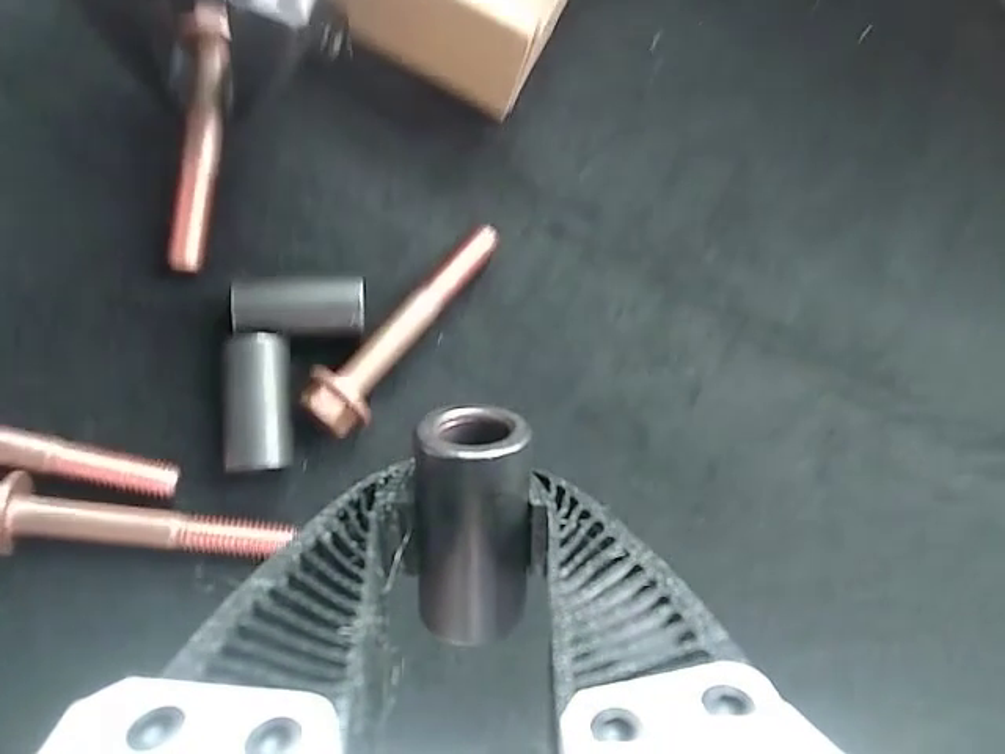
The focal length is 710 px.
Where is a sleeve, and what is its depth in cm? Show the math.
Location: (468, 549)
Opposite edges: (471, 406), (471, 644)
Size in the image = 644 - 406 = 238 px
Physical size ≈ 4.1 cm
Distance from the camera = focal length · physical size / size in the image = 710 · 4.1 / 238 = 12.2 cm
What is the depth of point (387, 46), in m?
0.23
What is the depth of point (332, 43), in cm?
22.5
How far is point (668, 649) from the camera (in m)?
0.09
